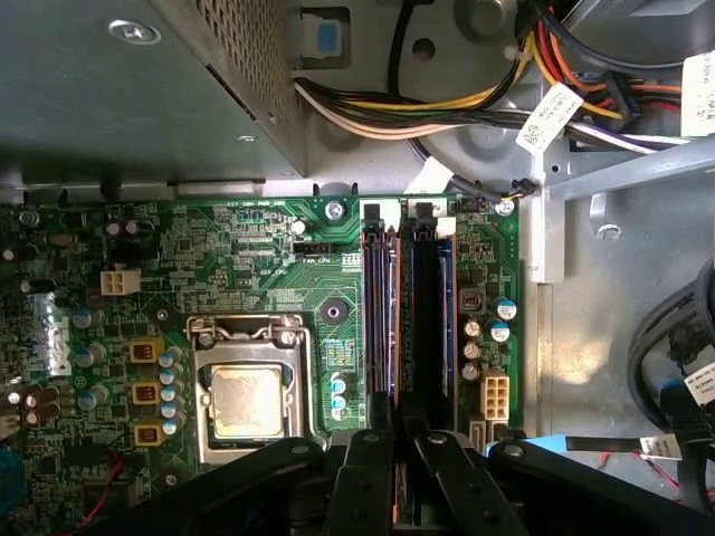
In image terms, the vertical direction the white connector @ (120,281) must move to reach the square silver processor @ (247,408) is down.
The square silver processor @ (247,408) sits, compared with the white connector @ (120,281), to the right in the photo.
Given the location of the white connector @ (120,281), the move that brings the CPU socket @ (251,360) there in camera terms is 2.1in to the left, 1.3in up and 0.3in back.
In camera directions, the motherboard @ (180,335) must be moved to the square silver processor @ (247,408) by 1.2in to the right, 1.2in down and 0.1in back.
